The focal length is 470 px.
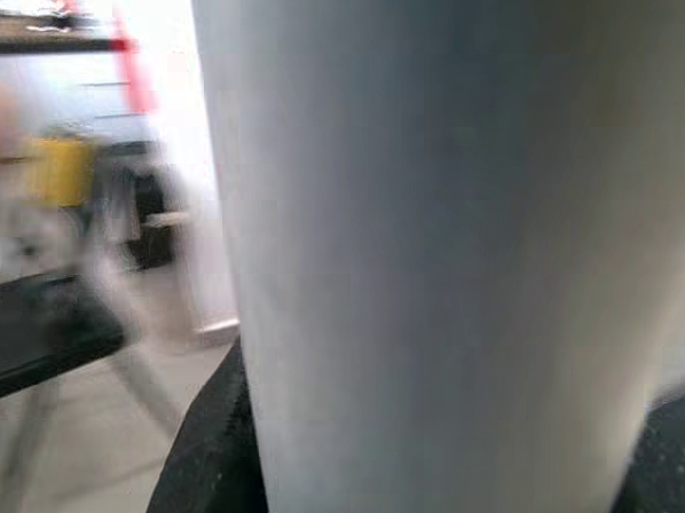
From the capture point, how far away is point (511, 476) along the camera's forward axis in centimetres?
6.3

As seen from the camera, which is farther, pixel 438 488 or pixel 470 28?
pixel 438 488

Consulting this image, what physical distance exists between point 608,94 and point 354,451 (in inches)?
2.09

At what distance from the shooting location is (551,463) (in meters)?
0.06

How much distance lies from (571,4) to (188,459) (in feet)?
0.23

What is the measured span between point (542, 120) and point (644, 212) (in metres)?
0.02

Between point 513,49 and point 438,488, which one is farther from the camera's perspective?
point 438,488

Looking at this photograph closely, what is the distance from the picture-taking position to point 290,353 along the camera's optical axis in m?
0.06

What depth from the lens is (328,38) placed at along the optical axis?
4.6 cm

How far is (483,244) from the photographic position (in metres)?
0.05

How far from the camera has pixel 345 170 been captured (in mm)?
50

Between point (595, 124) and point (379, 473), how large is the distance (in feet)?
0.17

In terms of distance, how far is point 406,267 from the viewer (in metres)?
0.05

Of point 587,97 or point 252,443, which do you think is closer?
point 587,97

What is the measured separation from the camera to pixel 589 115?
45 mm

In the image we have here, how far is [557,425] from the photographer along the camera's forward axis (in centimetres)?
6.0

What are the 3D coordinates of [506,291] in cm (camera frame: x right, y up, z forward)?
(1.9, -0.4, 5.1)

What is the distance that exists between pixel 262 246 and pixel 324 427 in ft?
0.09

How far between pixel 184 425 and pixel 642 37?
0.07 meters

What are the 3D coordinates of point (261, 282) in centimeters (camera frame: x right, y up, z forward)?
(-1.1, -0.3, 6.2)

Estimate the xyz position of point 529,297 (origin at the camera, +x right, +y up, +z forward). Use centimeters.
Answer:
(2.1, -0.5, 5.2)
